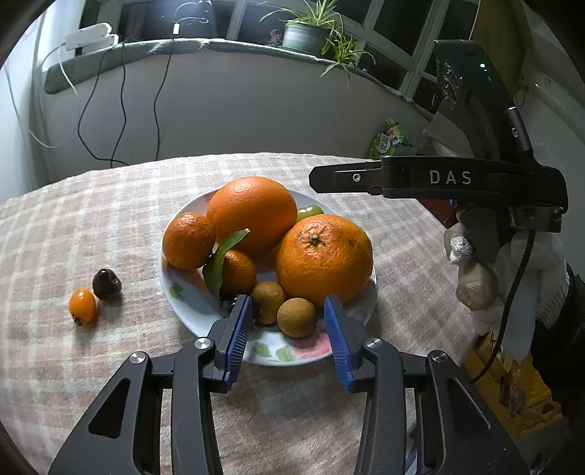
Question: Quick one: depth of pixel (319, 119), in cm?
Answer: It's roughly 65.8 cm from the lens.

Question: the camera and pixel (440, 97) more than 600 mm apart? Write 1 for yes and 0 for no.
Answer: 1

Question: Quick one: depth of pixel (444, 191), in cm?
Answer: It's about 8.4 cm away.

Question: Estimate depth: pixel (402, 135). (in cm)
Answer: The depth is 75.0 cm.

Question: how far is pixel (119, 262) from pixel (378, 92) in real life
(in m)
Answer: ~0.902 m

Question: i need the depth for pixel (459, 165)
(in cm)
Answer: Roughly 7.6 cm from the viewpoint.

